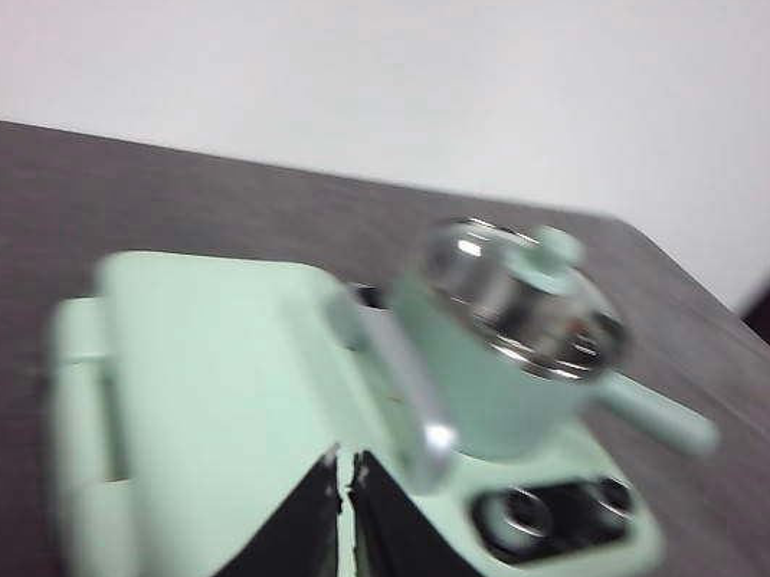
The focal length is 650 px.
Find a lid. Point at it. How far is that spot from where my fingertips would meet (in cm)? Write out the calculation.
Where the fingertips would meet: pixel (351, 474), depth ≈ 12.3 cm
Lid: pixel (513, 287), depth ≈ 42.2 cm
Ahead = object depth - fingertip depth = 42.2 - 12.3 = 29.9 cm
Right of the fingertips ≈ 10.7 cm
Down from the fingertips ≈ -4.9 cm
Straight-line distance = sqrt(ahead^2 + right^2 + down^2) = sqrt(29.9^2 + 10.7^2 + (-4.9)^2) = 32.1 cm
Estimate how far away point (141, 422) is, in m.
0.316
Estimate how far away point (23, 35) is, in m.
0.596
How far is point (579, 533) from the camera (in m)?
0.405
